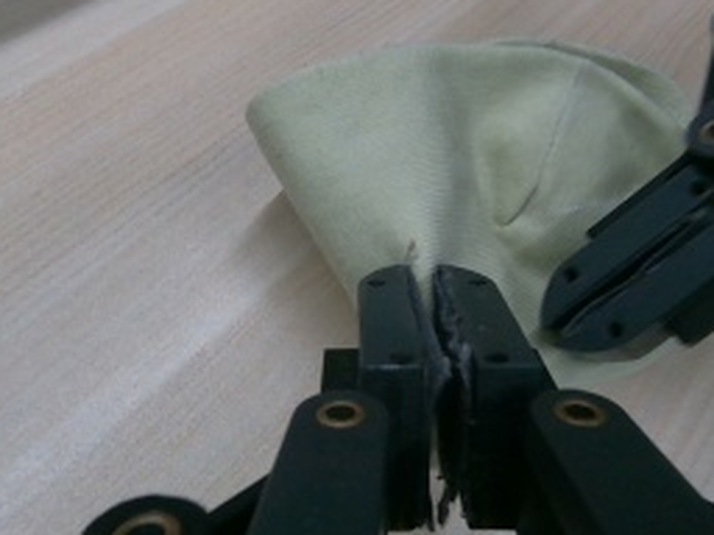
Which has the lower depth value, the fabric located at (x=481, y=149) or the spot at (x=375, y=385)? Use a full sentence. Measured from the camera, the closer of the fabric located at (x=481, y=149) and the spot at (x=375, y=385) is the spot at (x=375, y=385).
For the log: distance between the fabric located at (x=481, y=149) and the spot at (x=640, y=129)? Use a full sentence. The distance separating the fabric located at (x=481, y=149) and the spot at (x=640, y=129) is roughly 0.040 meters.
Which one is more distant from the lens: the spot at (x=59, y=202) or the spot at (x=486, y=522)? Use a full sentence. In terms of distance to the camera, between the spot at (x=59, y=202) and the spot at (x=486, y=522) the larger belongs to the spot at (x=59, y=202).
Looking at this photo, what's the depth of the spot at (x=104, y=327)? Use a full sentence. Looking through the camera, the spot at (x=104, y=327) is about 0.127 meters away.
Work out how far the spot at (x=59, y=202) is from the spot at (x=104, y=327). Use a full sentence. The spot at (x=59, y=202) and the spot at (x=104, y=327) are 0.033 meters apart.
Distance from camera: which is greater, the spot at (x=640, y=129) or the spot at (x=550, y=23)? Use a full sentence. Comparing how far the spot at (x=640, y=129) and the spot at (x=550, y=23) are from the camera, the farther is the spot at (x=550, y=23).
camera to the spot at (x=204, y=466) distance pls
Tell me briefly. The spot at (x=204, y=466) sits 0.117 meters from the camera.
